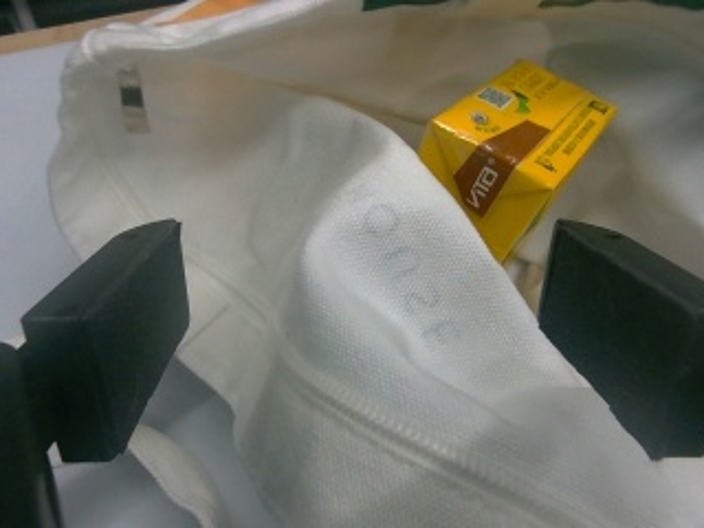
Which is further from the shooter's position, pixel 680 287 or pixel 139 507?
pixel 139 507

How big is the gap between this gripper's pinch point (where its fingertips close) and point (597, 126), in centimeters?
10.1

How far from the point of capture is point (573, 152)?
144 mm

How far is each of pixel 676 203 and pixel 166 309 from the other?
19.9 centimetres

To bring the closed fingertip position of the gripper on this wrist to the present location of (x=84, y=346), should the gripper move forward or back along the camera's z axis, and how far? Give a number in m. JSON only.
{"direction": "back", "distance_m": 0.041}

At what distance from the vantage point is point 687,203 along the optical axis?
193 millimetres

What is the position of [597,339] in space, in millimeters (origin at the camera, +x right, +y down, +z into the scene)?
(46, 14, 91)

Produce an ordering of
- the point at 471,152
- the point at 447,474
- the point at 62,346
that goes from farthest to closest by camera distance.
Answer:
the point at 471,152 → the point at 447,474 → the point at 62,346

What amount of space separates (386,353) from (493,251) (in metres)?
0.067

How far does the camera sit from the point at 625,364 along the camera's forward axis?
0.084m

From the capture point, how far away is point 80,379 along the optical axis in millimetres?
69

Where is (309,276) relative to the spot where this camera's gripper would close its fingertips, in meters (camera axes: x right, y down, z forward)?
(-0.012, 0.008, 0.012)

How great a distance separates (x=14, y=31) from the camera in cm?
146.4

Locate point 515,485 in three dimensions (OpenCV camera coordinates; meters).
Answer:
(0.031, 0.042, 0.090)

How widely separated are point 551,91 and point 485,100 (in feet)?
0.098

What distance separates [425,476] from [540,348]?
37mm

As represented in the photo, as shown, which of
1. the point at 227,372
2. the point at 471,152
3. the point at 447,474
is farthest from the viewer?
the point at 227,372

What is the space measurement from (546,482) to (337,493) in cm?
4.1

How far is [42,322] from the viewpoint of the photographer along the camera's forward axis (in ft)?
0.215

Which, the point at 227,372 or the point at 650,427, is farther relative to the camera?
the point at 227,372

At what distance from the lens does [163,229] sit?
0.093 meters

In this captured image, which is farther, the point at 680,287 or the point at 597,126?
the point at 597,126

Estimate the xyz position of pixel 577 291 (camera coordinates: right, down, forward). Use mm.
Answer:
(44, 5, 95)

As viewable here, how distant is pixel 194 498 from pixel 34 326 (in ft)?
0.385

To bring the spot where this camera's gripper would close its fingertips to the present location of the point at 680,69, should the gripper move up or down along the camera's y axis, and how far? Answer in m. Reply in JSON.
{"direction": "up", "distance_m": 0.070}

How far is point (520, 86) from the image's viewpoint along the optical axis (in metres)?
0.162

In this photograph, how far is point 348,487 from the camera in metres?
0.097
